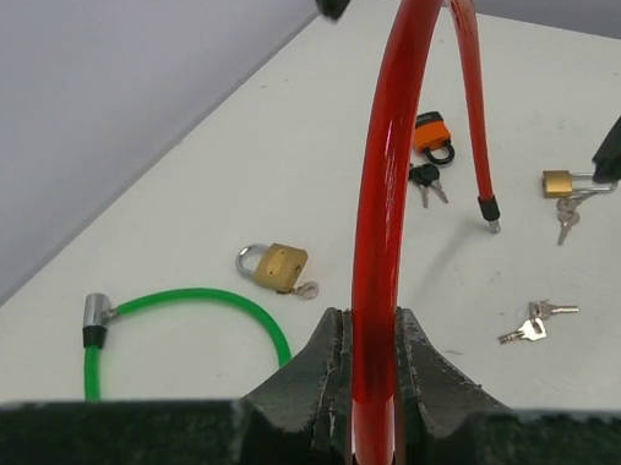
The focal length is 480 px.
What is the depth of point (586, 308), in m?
0.424
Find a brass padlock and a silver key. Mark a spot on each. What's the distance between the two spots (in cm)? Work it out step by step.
Brass padlock: at (282, 262), depth: about 48.7 cm
Silver key: at (532, 331), depth: about 42.0 cm
Difference in the image plane: about 23.9 cm
Depth difference = 48.7 - 42.0 = 6.7 cm
Total distance = sqrt(difference in the image plane^2 + depth difference^2) = sqrt(23.9^2 + 6.7^2) = 24.8 cm
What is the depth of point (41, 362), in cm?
48.5
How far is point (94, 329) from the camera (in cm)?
47.5
